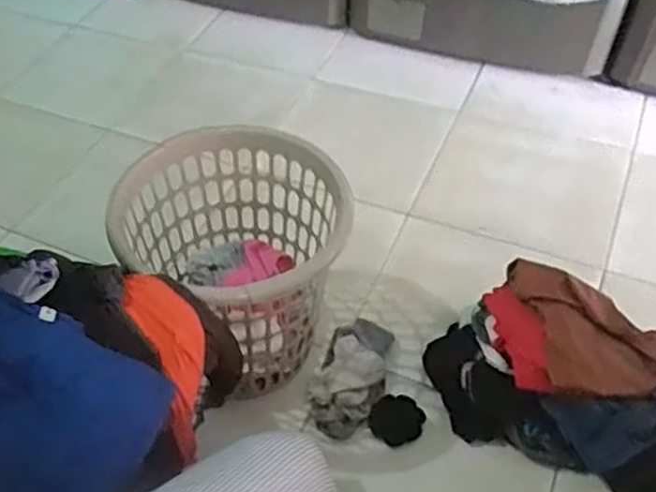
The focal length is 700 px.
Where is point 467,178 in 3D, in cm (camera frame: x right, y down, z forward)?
(31.4, -15.4, 167.8)

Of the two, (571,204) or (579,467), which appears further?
(571,204)

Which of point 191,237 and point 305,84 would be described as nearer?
point 191,237

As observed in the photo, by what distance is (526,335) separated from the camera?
45.12 inches

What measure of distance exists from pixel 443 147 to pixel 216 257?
2.256ft

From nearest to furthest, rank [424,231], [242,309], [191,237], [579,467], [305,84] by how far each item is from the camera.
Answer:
[242,309] < [579,467] < [191,237] < [424,231] < [305,84]

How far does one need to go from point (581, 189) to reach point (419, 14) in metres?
0.63

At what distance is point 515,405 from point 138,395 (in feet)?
2.31

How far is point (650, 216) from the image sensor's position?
5.115 feet

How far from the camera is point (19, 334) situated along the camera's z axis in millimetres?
638

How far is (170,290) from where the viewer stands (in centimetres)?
81.0

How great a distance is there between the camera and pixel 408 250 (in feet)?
4.81

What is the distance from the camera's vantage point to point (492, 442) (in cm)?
117.9

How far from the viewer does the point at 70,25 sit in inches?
77.85

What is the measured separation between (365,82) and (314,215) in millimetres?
759

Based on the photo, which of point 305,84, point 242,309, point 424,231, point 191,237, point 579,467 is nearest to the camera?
point 242,309

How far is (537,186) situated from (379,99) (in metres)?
0.45

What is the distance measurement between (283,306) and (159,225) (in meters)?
0.29

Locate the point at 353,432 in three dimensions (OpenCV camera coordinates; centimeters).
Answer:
(4.1, 31.5, 118.2)

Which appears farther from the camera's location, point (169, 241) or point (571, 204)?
point (571, 204)

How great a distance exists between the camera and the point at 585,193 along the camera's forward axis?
5.411 ft

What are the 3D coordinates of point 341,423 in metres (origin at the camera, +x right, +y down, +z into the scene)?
(0.021, 0.300, 1.183)

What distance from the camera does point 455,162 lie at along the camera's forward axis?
1698 millimetres
